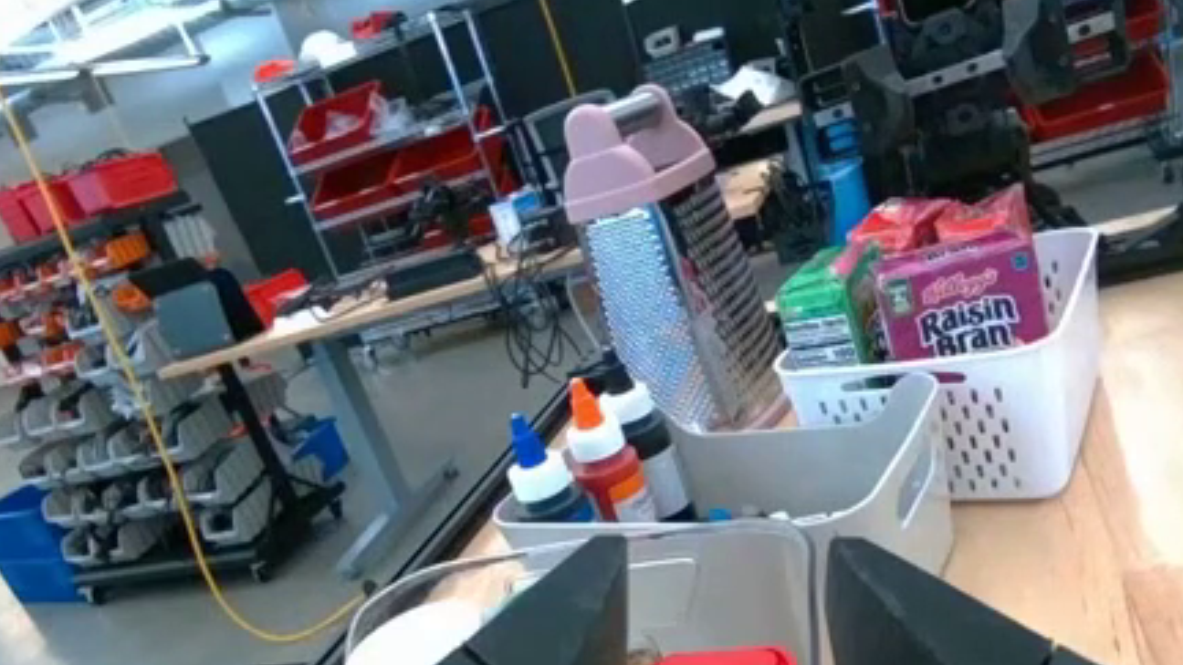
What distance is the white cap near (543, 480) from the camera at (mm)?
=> 422mm
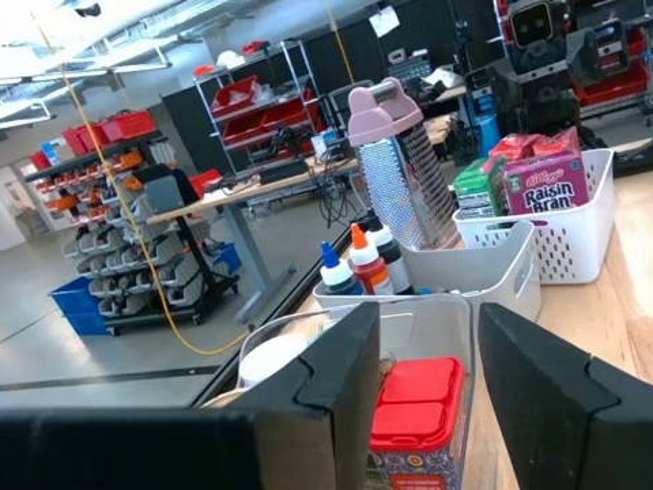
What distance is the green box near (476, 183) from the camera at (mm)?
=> 454mm
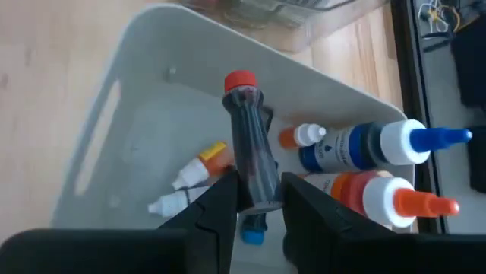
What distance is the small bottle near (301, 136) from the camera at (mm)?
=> 193mm
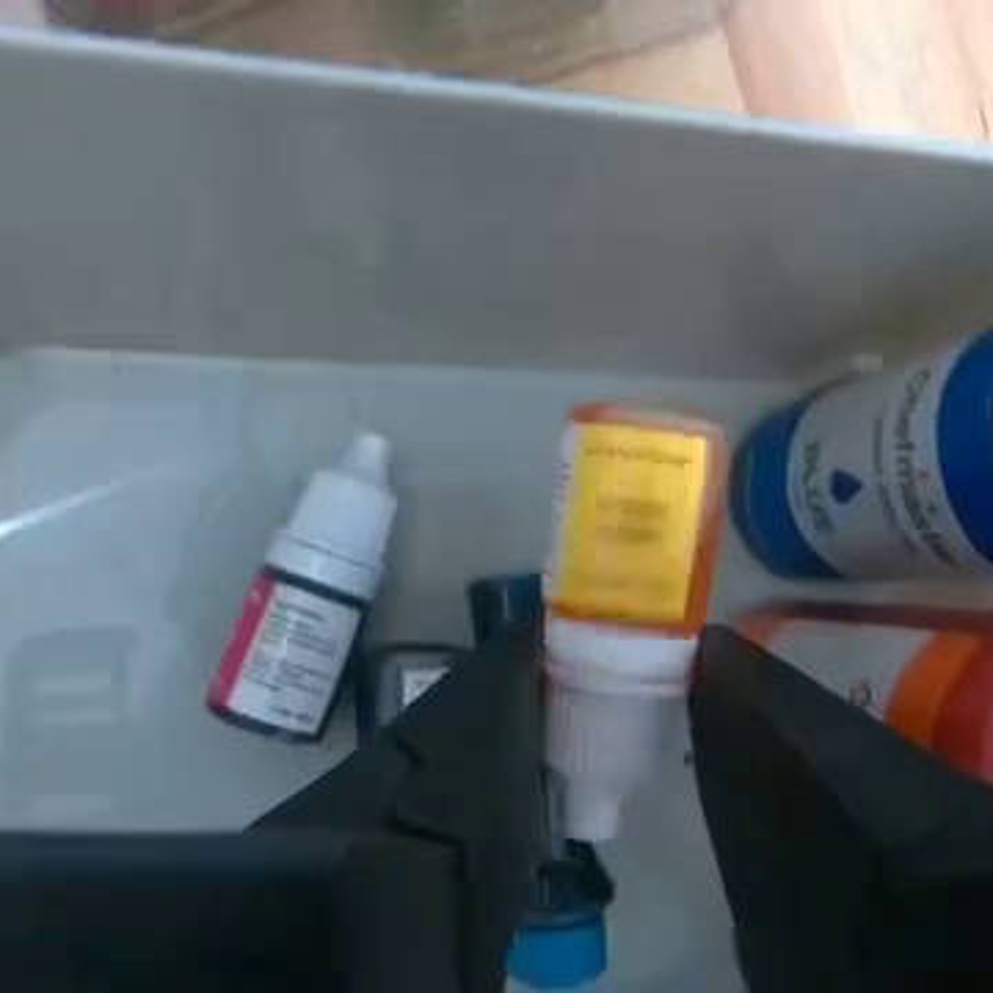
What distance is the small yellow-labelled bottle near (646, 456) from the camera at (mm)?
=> 91mm
